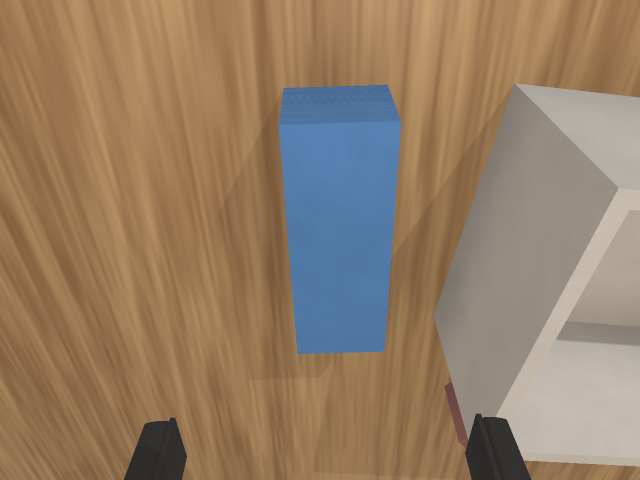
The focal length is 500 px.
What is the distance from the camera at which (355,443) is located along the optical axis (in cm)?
35.8

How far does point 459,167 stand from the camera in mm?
228

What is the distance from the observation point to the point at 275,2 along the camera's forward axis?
0.19 m

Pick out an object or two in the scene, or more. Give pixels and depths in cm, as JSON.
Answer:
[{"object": "block", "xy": [340, 212], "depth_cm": 19.6}]

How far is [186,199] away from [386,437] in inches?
9.00

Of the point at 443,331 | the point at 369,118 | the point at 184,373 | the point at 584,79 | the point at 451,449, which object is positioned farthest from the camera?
the point at 451,449

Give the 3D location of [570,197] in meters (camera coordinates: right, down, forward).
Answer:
(0.080, -0.014, 0.158)

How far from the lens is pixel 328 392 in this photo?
0.32 m

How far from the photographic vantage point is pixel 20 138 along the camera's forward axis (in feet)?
0.71

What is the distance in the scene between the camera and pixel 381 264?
8.32 inches

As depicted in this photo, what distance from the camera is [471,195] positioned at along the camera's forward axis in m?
0.24

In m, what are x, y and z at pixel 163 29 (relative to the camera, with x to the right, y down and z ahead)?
(-0.060, -0.081, 0.191)

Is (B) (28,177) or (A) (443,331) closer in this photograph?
(B) (28,177)

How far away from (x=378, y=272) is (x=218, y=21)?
119 millimetres

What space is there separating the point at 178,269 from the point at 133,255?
2.4cm

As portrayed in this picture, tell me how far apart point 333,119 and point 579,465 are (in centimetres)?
35.5

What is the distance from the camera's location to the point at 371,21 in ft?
0.62
